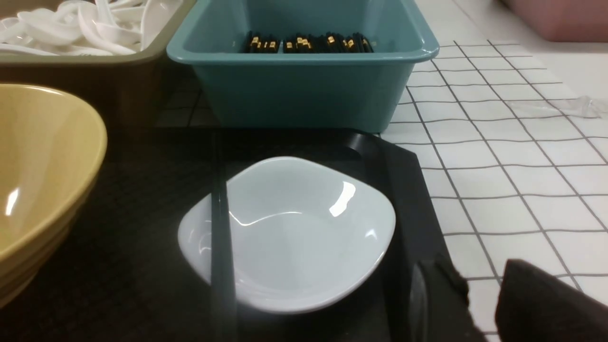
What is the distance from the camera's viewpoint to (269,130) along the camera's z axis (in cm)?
39.8

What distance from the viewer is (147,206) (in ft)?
1.093

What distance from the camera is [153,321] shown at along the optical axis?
10.02 inches

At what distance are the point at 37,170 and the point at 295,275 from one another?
0.197 metres

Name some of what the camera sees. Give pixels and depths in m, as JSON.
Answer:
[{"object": "dish", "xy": [294, 232], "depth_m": 0.305}]

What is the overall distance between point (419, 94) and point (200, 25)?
24.6 centimetres

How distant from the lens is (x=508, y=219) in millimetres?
328

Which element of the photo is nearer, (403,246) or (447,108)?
(403,246)

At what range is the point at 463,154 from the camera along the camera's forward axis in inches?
15.55

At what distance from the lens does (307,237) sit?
0.988 ft

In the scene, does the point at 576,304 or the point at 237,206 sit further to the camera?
the point at 237,206

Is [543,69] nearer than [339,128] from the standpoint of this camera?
No

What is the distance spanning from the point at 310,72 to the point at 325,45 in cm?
23.4

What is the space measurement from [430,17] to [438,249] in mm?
547

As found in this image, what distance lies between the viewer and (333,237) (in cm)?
29.7

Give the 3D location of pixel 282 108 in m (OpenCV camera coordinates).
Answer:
(-0.027, -0.064, 0.391)

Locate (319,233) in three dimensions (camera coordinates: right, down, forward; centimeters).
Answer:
(0.5, 3.9, 30.1)

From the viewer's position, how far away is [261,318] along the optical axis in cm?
25.6
